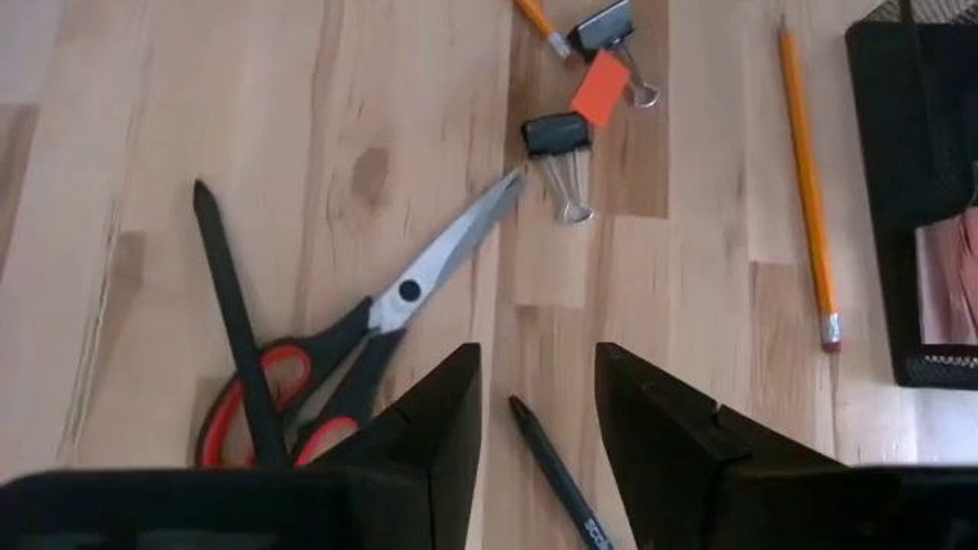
Q: To approach the orange pencil at (830,326) from its side facing toward the gripper, should you come in from the right or left, in the camera's view?
A: left
Q: Suppose the right side of the image were blacked out. Would the orange pencil at (830,326) be hidden?
A: yes
Q: Would shifting the gripper to the left, as the camera sees it, shrink its sideways misalignment with the scissors at (283,368)?
A: yes
Q: Would the organizer at (911,45) get closer to the centre if the camera's view shifted right?
A: yes
